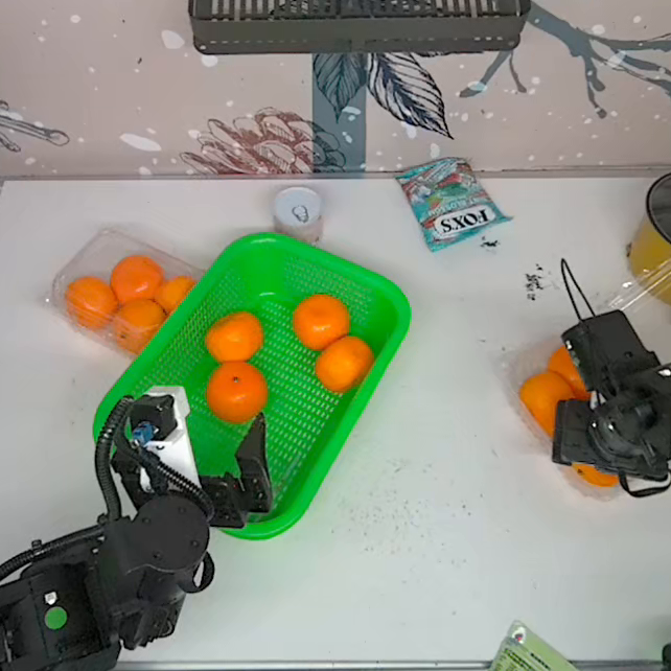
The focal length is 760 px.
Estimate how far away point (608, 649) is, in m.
0.795
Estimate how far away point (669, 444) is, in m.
0.611
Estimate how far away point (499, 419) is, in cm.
97.1
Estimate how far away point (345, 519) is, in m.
0.884
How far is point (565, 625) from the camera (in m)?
0.806
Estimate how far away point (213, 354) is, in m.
0.975
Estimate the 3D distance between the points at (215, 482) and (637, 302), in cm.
62.6
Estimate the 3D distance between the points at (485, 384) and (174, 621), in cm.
53.7
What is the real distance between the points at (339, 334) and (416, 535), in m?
0.260
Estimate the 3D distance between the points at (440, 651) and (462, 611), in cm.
4.8
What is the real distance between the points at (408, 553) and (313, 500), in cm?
13.9
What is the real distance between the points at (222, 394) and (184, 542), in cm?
37.8
